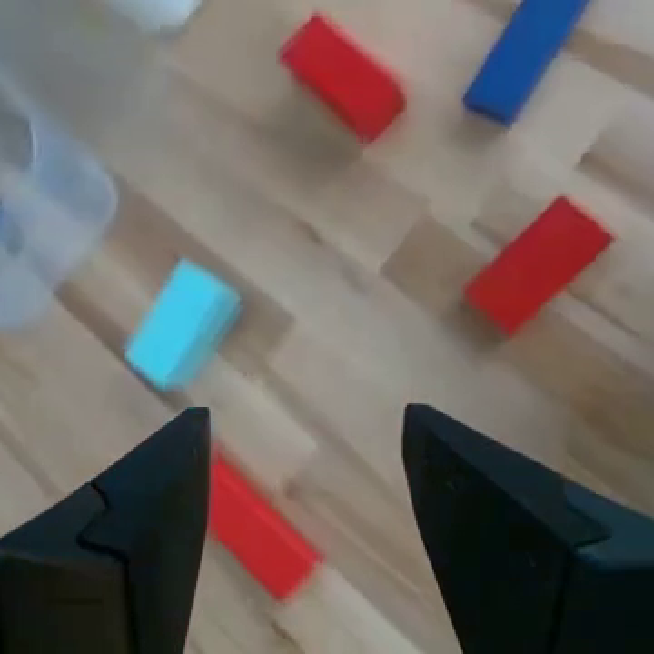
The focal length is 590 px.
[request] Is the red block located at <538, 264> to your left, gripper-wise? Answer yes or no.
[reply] No
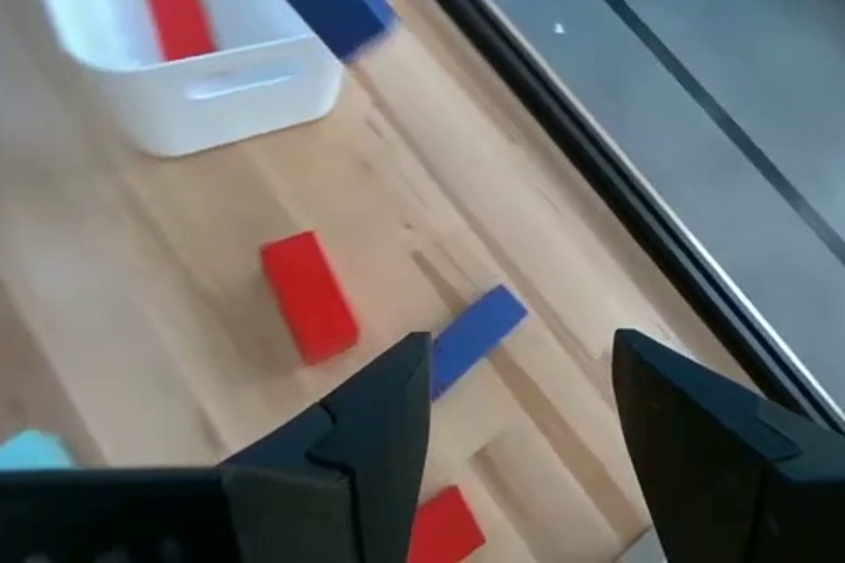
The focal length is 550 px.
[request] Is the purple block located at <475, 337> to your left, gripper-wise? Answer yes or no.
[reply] Yes
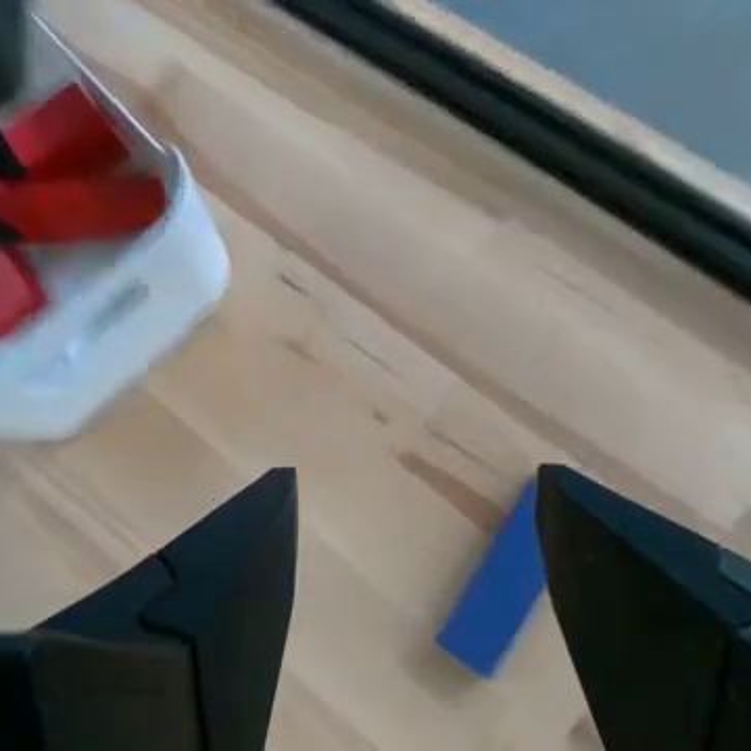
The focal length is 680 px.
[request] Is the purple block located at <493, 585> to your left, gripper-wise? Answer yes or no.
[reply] No
